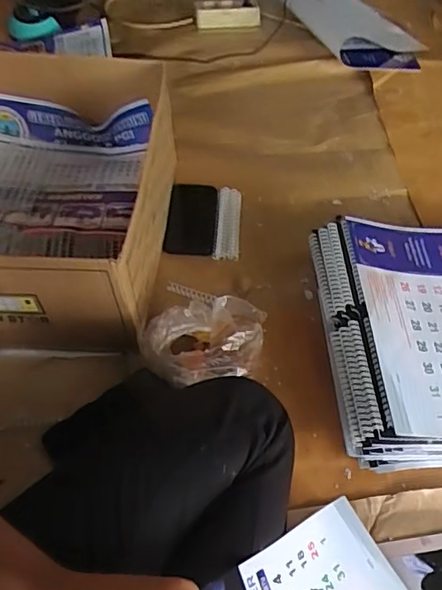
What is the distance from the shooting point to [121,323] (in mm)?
714

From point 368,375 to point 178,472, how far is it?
1.006ft

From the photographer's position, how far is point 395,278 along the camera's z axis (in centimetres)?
74.6

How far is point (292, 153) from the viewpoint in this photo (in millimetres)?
1094

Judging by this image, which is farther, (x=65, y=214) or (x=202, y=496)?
(x=65, y=214)

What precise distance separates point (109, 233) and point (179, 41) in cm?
66.6

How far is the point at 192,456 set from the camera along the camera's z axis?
0.46 metres

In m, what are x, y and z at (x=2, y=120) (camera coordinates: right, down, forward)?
(-0.364, -0.283, 1.024)

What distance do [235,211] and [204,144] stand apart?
22.0cm

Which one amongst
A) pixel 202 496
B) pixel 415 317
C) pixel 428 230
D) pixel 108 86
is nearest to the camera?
pixel 202 496

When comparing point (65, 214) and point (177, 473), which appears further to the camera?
point (65, 214)

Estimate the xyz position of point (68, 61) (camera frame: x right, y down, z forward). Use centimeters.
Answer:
(-22.7, -34.6, 92.9)

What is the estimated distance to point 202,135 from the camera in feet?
3.67

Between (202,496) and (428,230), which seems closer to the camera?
(202,496)

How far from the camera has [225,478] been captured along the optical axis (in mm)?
452

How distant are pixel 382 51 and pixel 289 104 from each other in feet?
1.03

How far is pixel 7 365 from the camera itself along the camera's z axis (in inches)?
30.12

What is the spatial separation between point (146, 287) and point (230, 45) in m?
0.82

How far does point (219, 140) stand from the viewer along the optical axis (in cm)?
110.8

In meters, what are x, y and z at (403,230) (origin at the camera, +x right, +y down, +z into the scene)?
(0.292, -0.098, 0.830)

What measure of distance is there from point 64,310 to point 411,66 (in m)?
1.05

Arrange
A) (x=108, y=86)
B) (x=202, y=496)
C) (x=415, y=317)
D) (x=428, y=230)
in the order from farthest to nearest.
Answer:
1. (x=108, y=86)
2. (x=428, y=230)
3. (x=415, y=317)
4. (x=202, y=496)

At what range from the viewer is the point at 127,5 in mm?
1459
